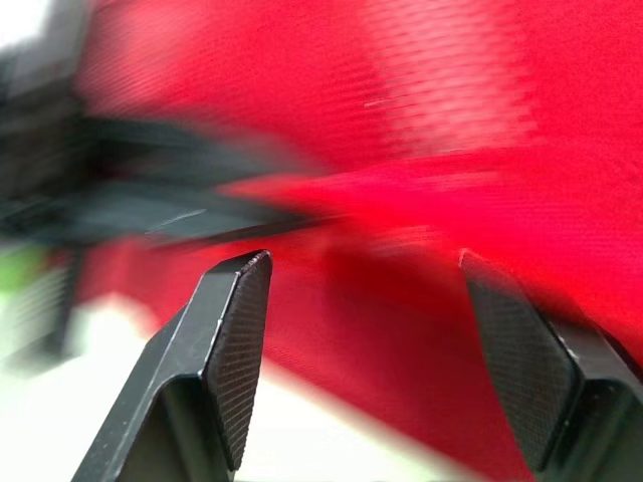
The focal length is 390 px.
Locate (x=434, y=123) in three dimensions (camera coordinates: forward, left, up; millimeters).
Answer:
(105, -30, 32)

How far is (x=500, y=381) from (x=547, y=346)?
0.020m

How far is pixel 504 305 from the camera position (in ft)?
0.255

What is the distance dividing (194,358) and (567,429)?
6.0 centimetres

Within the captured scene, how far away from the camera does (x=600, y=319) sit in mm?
69

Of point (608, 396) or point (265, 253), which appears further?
point (265, 253)

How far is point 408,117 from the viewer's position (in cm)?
10.8

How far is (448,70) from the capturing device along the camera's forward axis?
107 mm

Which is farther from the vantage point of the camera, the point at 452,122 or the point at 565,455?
the point at 452,122

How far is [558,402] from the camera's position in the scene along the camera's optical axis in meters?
0.062

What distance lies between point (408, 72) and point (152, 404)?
0.103 metres

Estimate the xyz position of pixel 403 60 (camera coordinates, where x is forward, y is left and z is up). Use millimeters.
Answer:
(113, -23, 53)

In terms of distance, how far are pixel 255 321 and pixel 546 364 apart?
5.3 centimetres

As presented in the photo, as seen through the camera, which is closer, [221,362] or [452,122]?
[221,362]

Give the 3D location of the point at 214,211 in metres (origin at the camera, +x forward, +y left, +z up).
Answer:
(0.092, 0.025, 0.007)

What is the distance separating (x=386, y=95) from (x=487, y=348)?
0.073 metres

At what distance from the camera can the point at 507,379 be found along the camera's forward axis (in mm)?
78

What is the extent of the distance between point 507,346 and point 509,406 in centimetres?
1.2

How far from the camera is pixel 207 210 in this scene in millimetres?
92

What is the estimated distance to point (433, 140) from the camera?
0.338ft

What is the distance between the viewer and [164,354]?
62 mm
